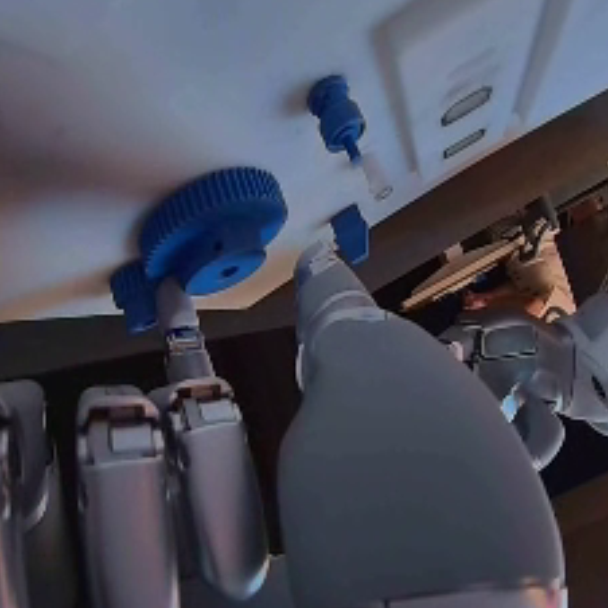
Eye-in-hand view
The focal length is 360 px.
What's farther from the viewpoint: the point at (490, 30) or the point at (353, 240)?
The point at (353, 240).
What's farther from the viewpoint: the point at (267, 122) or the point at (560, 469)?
The point at (560, 469).
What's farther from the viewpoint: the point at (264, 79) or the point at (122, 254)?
The point at (122, 254).
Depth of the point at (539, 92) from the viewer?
Approx. 0.145 meters.
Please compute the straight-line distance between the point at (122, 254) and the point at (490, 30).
Approx. 0.144 meters.
